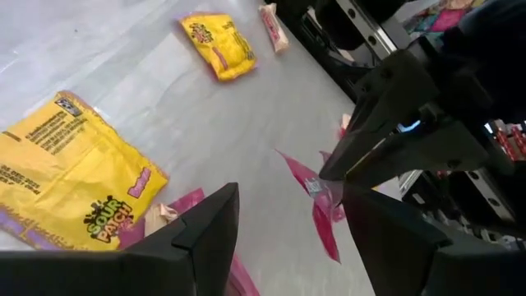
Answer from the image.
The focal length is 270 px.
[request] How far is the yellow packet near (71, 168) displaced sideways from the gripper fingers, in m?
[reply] Compared with the fingertips, the yellow packet near (71, 168) sits off to the side by 0.115 metres to the left.
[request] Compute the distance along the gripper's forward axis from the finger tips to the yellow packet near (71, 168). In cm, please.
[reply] The approach-axis offset between the TCP and the yellow packet near (71, 168) is 3.4 centimetres.
